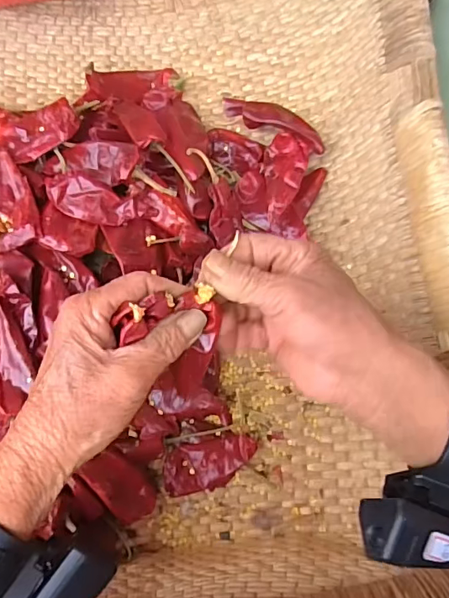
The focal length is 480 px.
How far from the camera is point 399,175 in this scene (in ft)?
1.276

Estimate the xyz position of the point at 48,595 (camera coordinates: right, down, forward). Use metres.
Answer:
(-0.090, 0.151, 0.244)

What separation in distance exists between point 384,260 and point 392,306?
39mm

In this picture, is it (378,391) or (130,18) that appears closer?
(378,391)

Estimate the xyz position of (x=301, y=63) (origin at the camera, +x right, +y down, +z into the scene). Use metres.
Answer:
(0.073, -0.224, 0.456)

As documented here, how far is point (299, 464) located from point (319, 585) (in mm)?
96

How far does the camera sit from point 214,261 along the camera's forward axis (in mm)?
268

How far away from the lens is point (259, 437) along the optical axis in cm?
39.4

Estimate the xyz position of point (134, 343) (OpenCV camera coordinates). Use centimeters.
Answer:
(-4.6, 2.3, 24.7)

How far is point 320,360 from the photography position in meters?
0.252

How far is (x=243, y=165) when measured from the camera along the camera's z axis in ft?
1.412

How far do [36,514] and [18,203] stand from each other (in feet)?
0.735

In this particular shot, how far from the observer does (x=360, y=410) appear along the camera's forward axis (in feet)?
0.841

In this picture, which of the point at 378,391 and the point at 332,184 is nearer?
the point at 378,391

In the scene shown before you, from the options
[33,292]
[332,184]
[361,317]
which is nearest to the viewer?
[361,317]

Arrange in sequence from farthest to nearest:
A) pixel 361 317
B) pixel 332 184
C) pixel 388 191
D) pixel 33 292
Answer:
pixel 332 184
pixel 388 191
pixel 33 292
pixel 361 317

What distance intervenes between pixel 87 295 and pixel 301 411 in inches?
8.80

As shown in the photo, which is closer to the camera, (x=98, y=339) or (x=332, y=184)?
(x=98, y=339)

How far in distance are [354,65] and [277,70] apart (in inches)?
2.80

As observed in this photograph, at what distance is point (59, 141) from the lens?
0.383 meters

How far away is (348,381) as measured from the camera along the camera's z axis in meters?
0.250

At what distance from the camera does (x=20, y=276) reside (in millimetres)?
343

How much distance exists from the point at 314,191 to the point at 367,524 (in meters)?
0.276
